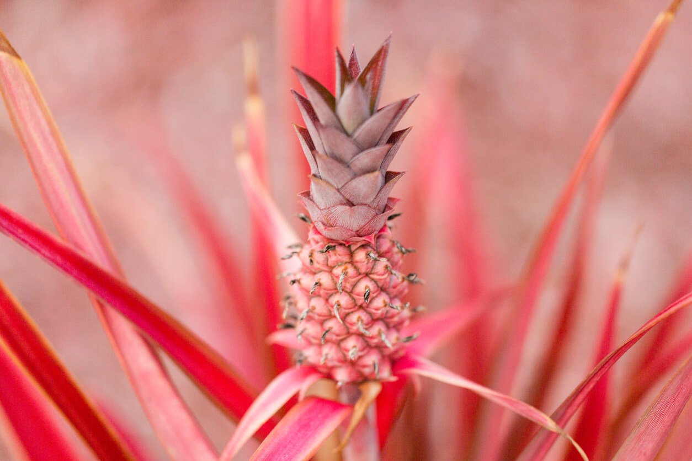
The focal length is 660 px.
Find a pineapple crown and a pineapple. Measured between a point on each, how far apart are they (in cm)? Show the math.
Pineapple crown: at (350, 149), depth: about 28.8 cm
Pineapple: at (351, 226), depth: about 29.8 cm
Gap across the image: about 3.4 cm
Depth gap = 29.8 - 28.8 = 1.0 cm
Straight-line distance = sqrt(gap across the image^2 + depth gap^2) = sqrt(3.4^2 + 1.0^2) = 3.5 cm
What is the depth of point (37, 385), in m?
0.329
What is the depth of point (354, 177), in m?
0.290
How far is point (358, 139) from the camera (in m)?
0.290
